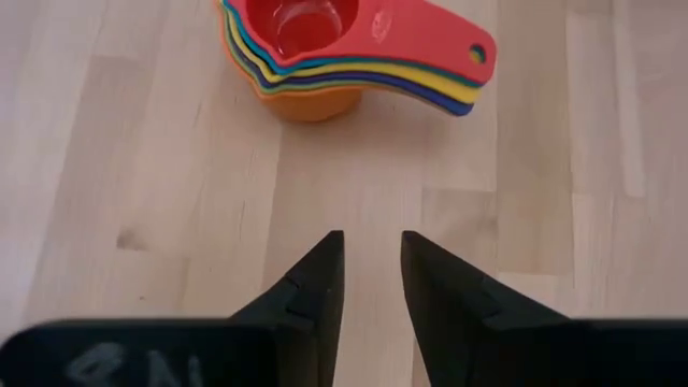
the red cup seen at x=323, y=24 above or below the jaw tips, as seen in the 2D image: above
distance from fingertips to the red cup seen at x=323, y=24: 14 cm
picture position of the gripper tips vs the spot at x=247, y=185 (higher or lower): lower
